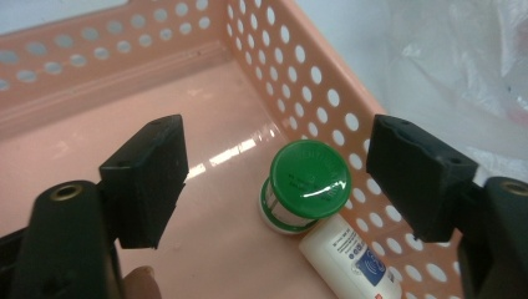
Image-space vertical direction of the white bottle relative to the green round cap near 310,178: up or down?
A) down
B) up
A) down
Does the green round cap near 310,178 come in wider than 2.2 inches?
A) Yes
B) No
B) No
